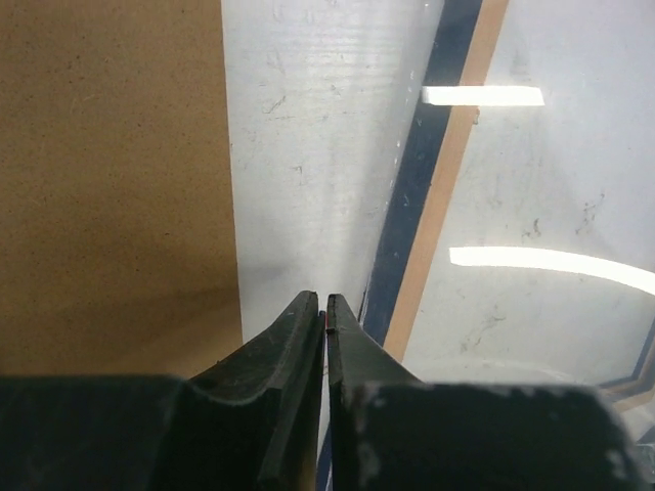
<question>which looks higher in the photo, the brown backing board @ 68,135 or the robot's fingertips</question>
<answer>The brown backing board @ 68,135.</answer>
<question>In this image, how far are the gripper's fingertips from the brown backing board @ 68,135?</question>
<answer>87 millimetres.</answer>
